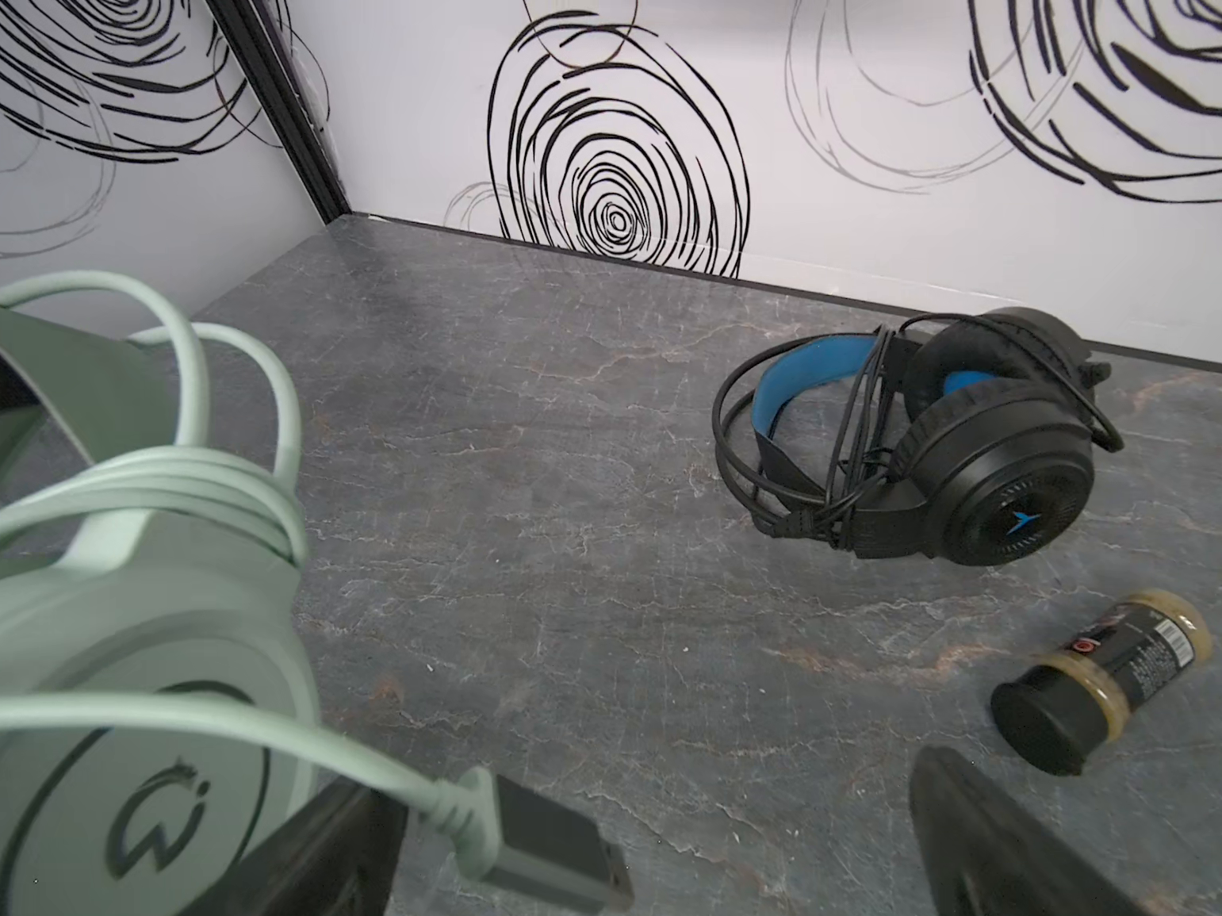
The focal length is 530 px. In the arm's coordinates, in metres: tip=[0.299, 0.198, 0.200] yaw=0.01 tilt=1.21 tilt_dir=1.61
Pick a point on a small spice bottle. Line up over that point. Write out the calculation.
Small spice bottle: pixel (1098, 684)
Going straight down, the gripper lands at: (689, 904)
Offset right in the picture ≈ 0.190 m
Offset up in the picture ≈ 0.067 m
Picture right, in the arm's axes = (cos(yaw), sin(yaw)) = (cos(0.01), sin(0.01)) = (1.000, 0.010)
Picture up, in the arm's axes = (-sin(yaw), cos(yaw)) = (-0.010, 1.000)
Move = offset right × picture right + offset up × picture up = 0.190 × (1.000, 0.010) + 0.067 × (-0.010, 1.000) = (0.189, 0.069) m
Target = tip + move = (0.299, 0.198) + (0.189, 0.069) = (0.488, 0.267) m
Distance to move = √(0.189² + 0.069²) = 0.201 m
Already lined up (within 0.02 m)? 0.201 ≥ 0.02, so no
